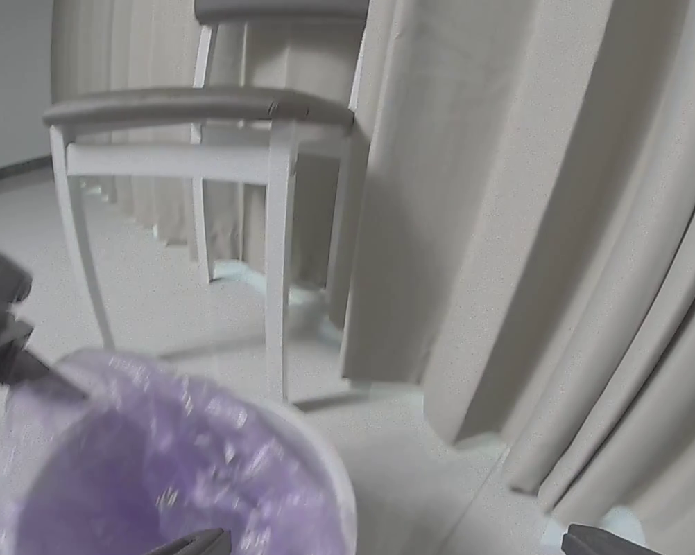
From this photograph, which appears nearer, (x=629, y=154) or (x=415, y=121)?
(x=629, y=154)

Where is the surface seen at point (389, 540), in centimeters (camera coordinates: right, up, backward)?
(4.6, -32.6, -37.1)

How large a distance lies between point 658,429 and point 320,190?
748mm

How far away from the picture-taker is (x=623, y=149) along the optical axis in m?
0.329

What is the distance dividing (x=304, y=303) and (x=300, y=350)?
0.185m

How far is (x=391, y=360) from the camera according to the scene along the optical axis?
591 millimetres

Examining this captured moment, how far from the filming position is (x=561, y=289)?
0.401 meters

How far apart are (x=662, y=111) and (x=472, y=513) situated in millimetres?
552

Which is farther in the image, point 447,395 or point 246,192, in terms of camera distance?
point 246,192

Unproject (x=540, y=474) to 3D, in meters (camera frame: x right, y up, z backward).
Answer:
(0.257, -0.257, -0.387)

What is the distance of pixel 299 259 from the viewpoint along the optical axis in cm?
88.9

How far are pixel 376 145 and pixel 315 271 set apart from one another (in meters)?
0.480

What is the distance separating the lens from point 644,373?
271 millimetres

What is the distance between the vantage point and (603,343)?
31.0 cm

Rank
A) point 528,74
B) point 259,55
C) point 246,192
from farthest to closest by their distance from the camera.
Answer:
point 246,192 > point 259,55 > point 528,74

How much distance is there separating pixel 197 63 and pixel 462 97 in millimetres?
594

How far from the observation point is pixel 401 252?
0.512 m

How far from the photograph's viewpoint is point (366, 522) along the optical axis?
394 millimetres

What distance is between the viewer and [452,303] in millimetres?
524

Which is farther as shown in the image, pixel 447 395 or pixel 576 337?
pixel 447 395

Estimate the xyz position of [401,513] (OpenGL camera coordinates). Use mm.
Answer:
(66, -310, -407)

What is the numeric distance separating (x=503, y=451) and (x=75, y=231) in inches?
29.47

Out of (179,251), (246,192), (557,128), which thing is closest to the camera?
(557,128)
